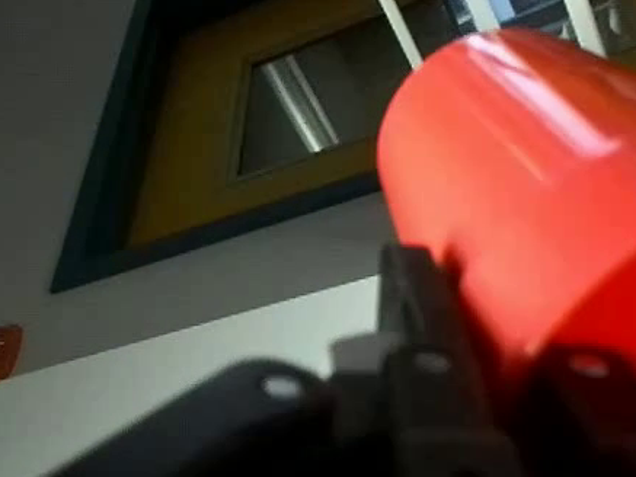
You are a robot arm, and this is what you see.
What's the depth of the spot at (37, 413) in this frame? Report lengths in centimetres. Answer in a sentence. That's 127 cm.
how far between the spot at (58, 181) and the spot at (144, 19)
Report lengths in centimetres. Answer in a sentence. My estimate is 66 cm.
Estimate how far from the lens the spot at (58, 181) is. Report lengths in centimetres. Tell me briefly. Somewhere near 249 cm.
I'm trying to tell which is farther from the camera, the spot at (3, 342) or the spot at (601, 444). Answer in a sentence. That would be the spot at (3, 342).
